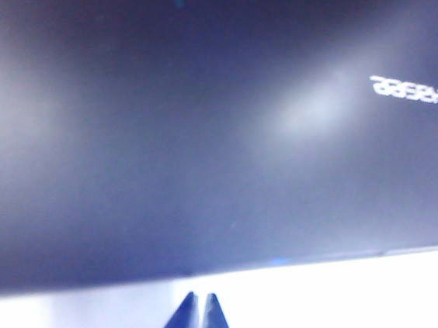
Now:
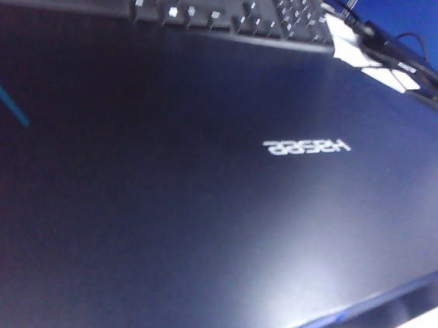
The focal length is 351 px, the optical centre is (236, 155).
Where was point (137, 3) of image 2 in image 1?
out of view
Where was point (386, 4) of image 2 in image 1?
out of view
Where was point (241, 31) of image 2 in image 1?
out of view
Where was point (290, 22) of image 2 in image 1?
out of view
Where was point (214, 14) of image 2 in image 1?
out of view
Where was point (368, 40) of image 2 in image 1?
out of view
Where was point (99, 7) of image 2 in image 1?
out of view
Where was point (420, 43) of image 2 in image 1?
out of view
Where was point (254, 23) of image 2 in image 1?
out of view
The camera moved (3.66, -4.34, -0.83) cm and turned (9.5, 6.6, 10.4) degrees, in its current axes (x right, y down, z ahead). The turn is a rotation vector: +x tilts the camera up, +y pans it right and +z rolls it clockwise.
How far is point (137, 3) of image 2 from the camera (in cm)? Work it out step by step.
Match in image 1: out of view, so can't triangulate
Estimated depth ≈ 27.9 cm
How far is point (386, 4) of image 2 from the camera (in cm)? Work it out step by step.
Match in image 1: out of view, so can't triangulate
Estimated depth ≈ 70.1 cm
